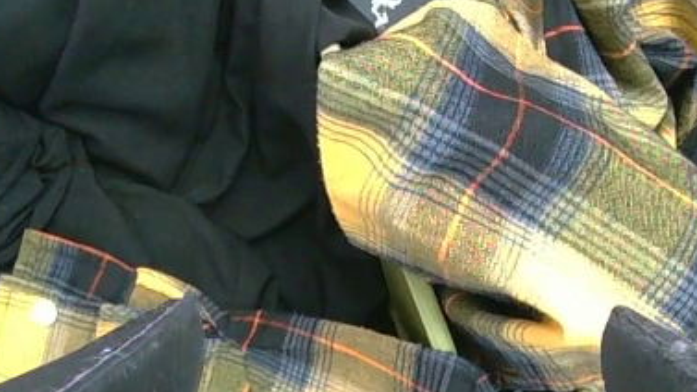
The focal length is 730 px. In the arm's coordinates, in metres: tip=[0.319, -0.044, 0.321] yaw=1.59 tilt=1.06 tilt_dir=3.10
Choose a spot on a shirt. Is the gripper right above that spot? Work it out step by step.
Shirt: at (550, 200)
Going straight down, the gripper lands at: (366, 336)
Gap right in the image ≈ 0.054 m
Gap up in the image ≈ 0.041 m
Image right, in the arm's axes = (cos(yaw), sin(yaw)) = (cos(1.59), sin(1.59)) = (-0.019, 1.000)
Image up, in the arm's axes = (-sin(yaw), cos(yaw)) = (-1.000, -0.019)
Move = gap right × image right + gap up × image up = 0.054 × (-0.019, 1.000) + 0.041 × (-1.000, -0.019) = (-0.042, 0.053) m
Target = tip + move = (0.319, -0.044) + (-0.042, 0.053) = (0.277, 0.009) m
Distance to move = √((-0.042)² + 0.053²) = 0.068 m
Lined up (within 0.02 m)? 0.068 ≥ 0.02, so no
